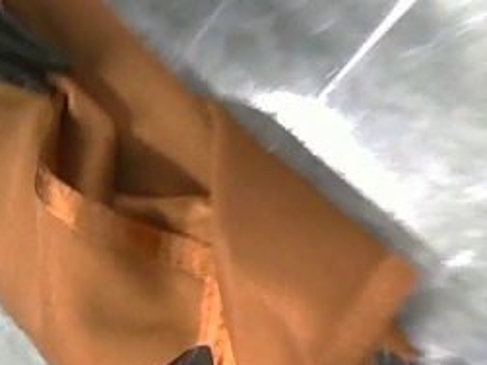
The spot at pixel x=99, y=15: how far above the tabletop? It's 0.0 centimetres up.
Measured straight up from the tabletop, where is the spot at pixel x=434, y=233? Its height is 0.0 centimetres.
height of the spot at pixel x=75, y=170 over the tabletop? Its height is 1.8 centimetres.
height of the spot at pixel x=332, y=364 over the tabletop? Its height is 2.1 centimetres.
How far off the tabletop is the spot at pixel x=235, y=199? It's 1.8 centimetres up.
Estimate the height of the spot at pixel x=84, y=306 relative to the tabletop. It's 2.4 centimetres up.
